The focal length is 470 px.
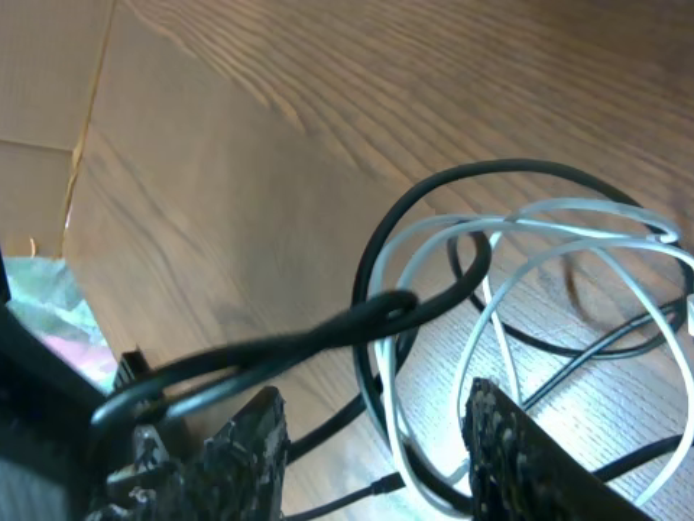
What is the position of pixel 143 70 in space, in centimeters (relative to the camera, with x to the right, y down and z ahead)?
(-27.7, -26.0, 64.4)

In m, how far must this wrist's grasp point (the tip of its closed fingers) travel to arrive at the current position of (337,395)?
0.304

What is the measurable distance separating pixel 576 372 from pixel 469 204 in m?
0.120

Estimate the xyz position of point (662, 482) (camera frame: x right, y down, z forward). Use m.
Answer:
(0.160, 0.112, 0.230)

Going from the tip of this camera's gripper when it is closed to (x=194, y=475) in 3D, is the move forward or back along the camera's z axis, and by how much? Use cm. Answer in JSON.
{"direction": "back", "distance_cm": 3.2}

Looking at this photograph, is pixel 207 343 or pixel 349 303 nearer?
pixel 349 303

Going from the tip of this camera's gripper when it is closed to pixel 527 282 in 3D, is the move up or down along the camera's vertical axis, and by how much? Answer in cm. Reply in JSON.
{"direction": "up", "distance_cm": 2.1}

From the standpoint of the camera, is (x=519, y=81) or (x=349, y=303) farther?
(x=349, y=303)

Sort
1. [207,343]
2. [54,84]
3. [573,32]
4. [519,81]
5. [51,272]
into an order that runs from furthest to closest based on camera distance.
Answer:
[51,272] → [54,84] → [207,343] → [519,81] → [573,32]

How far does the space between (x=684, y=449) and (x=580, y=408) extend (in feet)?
0.164

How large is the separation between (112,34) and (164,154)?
27.2 cm

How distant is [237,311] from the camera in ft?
1.601

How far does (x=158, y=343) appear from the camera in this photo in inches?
24.10

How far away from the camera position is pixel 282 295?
43.8 cm

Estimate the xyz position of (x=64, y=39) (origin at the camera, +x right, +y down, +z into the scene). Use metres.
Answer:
(-0.425, -0.332, 0.712)

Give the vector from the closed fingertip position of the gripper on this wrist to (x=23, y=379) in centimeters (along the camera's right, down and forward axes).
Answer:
(-6.9, -1.0, 0.2)

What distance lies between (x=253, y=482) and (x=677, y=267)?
23.4 centimetres

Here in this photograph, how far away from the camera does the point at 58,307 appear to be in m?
0.969

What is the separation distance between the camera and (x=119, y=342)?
70.1cm

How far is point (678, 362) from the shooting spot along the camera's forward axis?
0.226 meters

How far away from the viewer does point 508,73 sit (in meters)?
0.287

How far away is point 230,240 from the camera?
0.496 m

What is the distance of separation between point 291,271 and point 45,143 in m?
0.602

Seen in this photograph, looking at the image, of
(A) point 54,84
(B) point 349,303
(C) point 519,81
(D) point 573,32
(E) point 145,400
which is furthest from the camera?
(A) point 54,84

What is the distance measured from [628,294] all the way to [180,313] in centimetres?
48.4

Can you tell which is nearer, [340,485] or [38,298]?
[340,485]

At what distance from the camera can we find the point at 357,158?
0.374 meters
